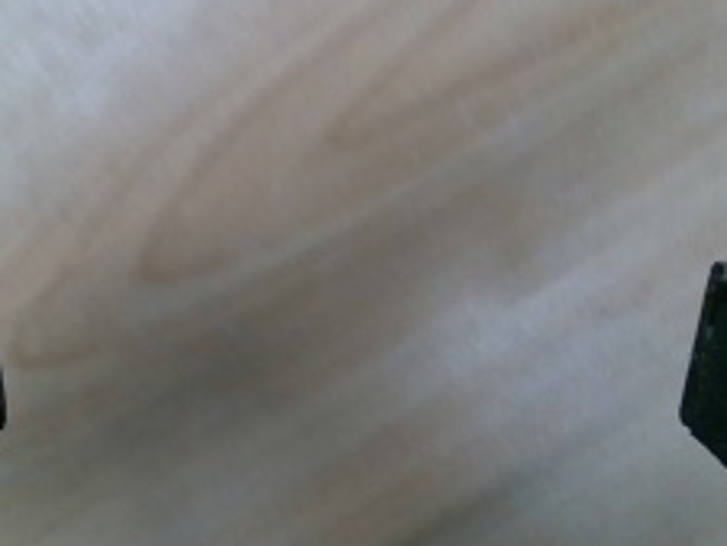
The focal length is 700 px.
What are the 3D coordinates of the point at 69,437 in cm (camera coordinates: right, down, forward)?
(-5.4, 3.1, 12.3)

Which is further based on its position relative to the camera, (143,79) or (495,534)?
(495,534)

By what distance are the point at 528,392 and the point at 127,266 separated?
74 millimetres

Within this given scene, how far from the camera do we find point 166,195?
0.115m

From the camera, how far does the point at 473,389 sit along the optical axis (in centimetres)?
12.9

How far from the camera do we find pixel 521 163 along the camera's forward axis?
0.120 meters

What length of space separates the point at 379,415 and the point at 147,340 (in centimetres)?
4.4

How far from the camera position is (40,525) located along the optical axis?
0.417 ft

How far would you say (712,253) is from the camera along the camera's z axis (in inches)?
5.02

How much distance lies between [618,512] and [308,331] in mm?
68

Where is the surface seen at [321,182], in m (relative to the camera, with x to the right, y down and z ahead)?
(-0.007, -0.015, 0.117)

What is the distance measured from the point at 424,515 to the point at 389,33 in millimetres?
86

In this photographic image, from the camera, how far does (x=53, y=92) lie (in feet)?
0.357

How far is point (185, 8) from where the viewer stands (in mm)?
108

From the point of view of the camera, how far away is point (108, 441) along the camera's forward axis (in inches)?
4.89

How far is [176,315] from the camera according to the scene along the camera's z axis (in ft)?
0.393

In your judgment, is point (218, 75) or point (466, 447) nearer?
point (218, 75)

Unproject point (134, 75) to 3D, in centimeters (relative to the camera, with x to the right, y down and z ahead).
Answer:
(-3.7, -3.2, 11.0)

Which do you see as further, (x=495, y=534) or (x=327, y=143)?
(x=495, y=534)

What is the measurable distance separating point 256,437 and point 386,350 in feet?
0.094
